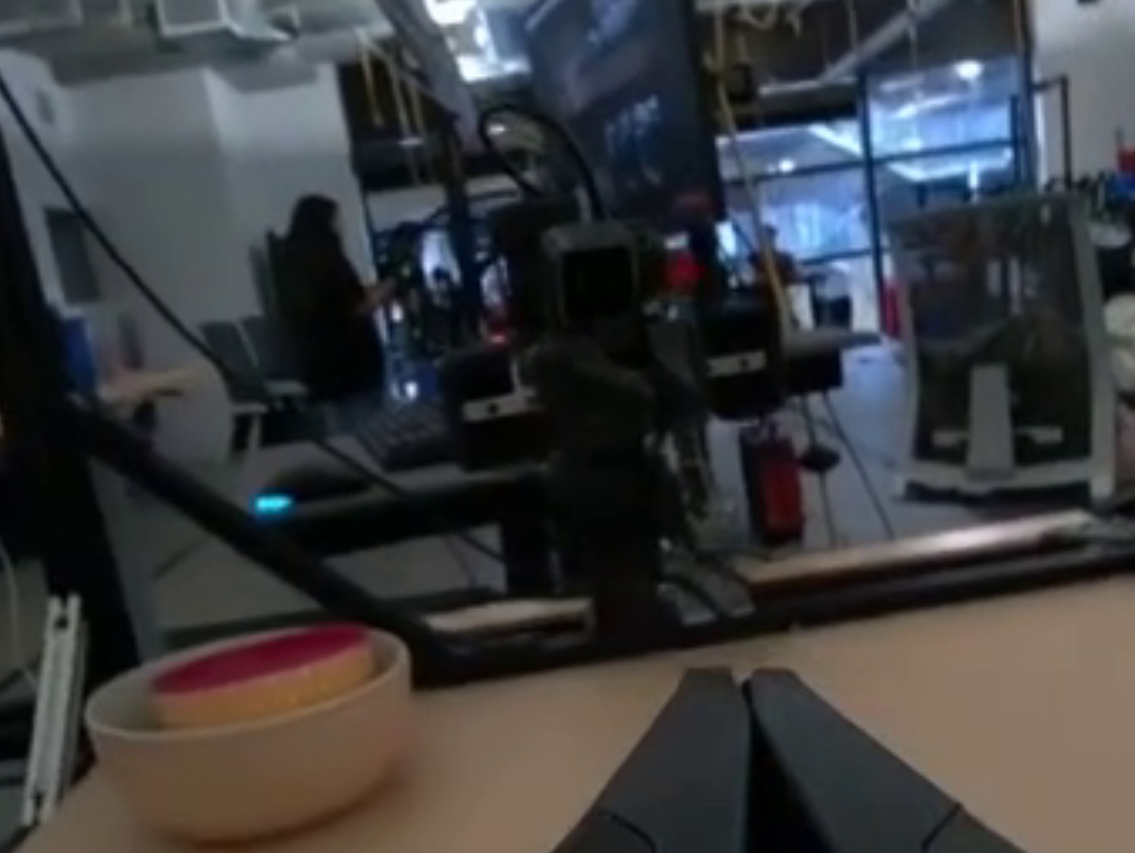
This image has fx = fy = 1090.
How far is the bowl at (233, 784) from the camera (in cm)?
53.6
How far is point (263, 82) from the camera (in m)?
4.722
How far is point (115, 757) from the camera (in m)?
0.539
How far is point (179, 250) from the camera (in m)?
4.711
